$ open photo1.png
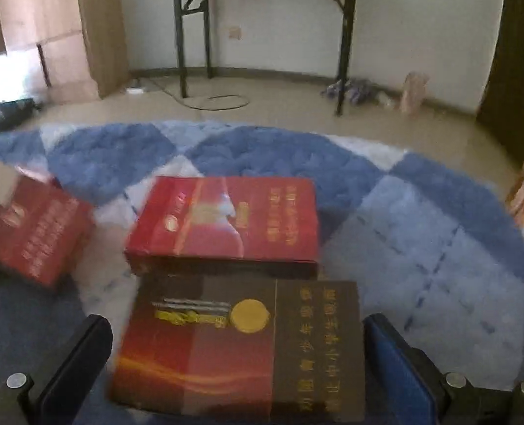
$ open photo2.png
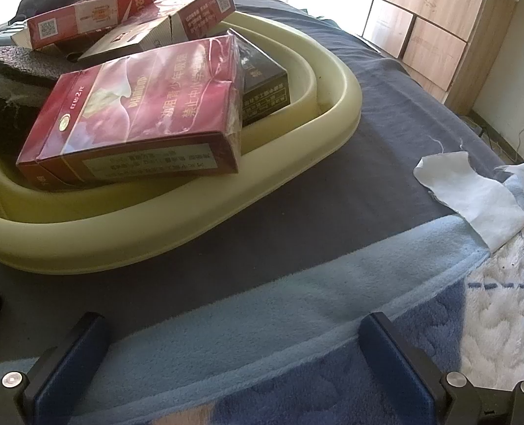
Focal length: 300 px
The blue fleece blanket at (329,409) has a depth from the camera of 100mm.
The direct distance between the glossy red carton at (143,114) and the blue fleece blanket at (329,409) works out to 131mm.
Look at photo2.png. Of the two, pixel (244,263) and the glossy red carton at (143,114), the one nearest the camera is the glossy red carton at (143,114).
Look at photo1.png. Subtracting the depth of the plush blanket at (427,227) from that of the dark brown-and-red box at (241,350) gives -89mm.
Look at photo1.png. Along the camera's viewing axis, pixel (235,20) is 1624mm out.
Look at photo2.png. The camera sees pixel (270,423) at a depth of 95mm.
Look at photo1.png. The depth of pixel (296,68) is 1796mm.
